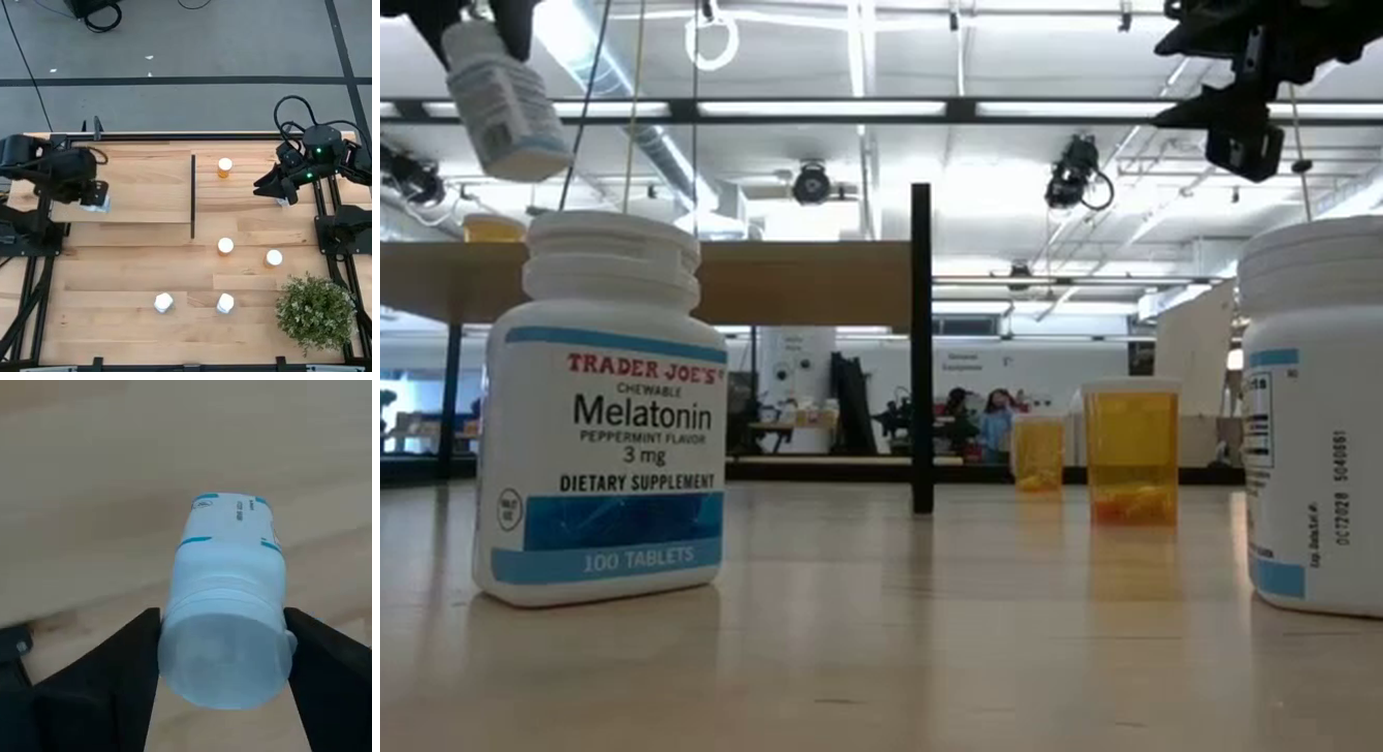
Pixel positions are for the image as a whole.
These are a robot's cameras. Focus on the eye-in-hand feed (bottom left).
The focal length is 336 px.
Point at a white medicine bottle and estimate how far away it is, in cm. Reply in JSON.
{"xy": [224, 566], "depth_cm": 10.1}
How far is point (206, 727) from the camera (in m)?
0.427
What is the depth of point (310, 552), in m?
0.404
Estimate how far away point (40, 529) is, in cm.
19.7
